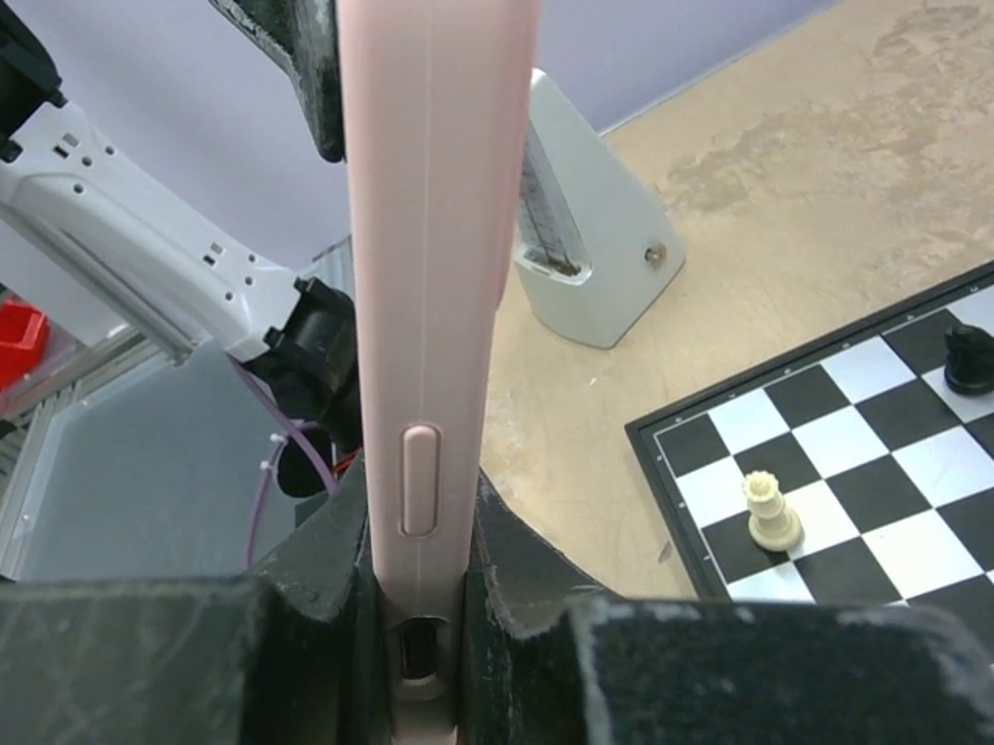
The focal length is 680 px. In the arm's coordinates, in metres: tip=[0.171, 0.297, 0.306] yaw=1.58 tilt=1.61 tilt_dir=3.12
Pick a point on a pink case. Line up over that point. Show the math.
Pink case: at (434, 53)
Where the gripper would land: below the image
Offset right in the image ≈ 0.052 m
Offset up in the image ≈ -0.039 m (measured in the arm's xy plane; from this camera angle, the point appears above the landing spot)
Image right, in the arm's axes = (cos(yaw), sin(yaw)) = (cos(1.58), sin(1.58)) = (-0.009, 1.000)
Image up, in the arm's axes = (-sin(yaw), cos(yaw)) = (-1.000, -0.009)
Move = offset right · image right + offset up · image up = 0.052 · (-0.009, 1.000) + (-0.039) · (-1.000, -0.009) = (0.039, 0.052) m
Goal = tip + move = (0.171, 0.297) + (0.039, 0.052) = (0.210, 0.349) m
Length of the move = √(0.039² + 0.052²) = 0.065 m
Lined up before moving (within 0.02 m)? 0.065 ≥ 0.02, so no
